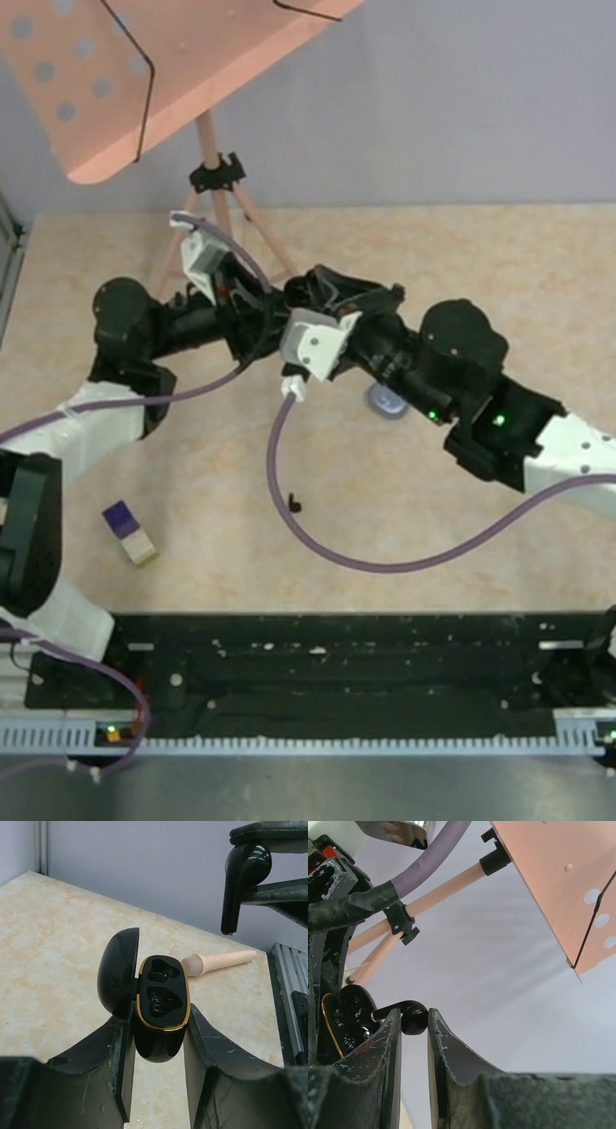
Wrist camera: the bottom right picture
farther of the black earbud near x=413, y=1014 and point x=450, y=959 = point x=450, y=959
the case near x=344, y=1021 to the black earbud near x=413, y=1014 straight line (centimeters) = 5.9
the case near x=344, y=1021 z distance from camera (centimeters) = 16.8
